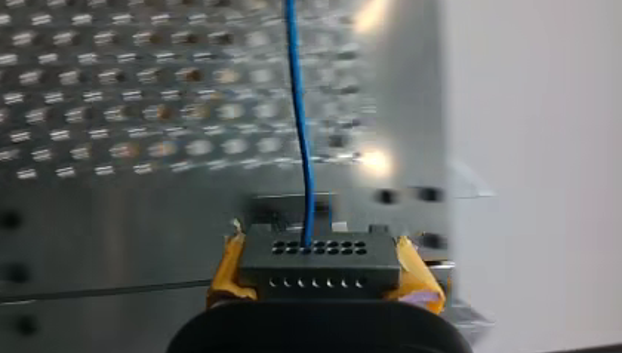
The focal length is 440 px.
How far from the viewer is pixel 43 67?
0.24 m

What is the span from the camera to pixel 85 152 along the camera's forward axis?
24.6cm

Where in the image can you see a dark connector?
(319, 267)

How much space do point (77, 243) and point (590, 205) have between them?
338mm

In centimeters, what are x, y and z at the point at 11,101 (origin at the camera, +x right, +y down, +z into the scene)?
(-15.8, -3.9, 23.8)

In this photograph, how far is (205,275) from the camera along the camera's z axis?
0.26 m

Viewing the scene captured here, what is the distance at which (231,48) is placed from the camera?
0.836 feet

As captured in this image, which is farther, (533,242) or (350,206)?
(533,242)

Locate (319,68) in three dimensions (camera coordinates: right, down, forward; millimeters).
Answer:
(5, -63, 264)

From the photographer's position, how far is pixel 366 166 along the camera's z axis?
272mm

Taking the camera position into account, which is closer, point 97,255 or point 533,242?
point 97,255

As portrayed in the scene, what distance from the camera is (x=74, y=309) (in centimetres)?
25.1

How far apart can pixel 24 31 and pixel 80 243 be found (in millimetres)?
116

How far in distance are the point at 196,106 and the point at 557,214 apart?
256 millimetres

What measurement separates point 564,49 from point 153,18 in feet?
0.86

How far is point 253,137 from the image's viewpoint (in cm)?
26.0

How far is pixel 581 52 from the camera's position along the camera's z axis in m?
0.30

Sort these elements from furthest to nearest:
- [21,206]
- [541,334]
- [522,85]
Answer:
[541,334]
[522,85]
[21,206]

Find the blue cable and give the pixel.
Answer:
[296,110]
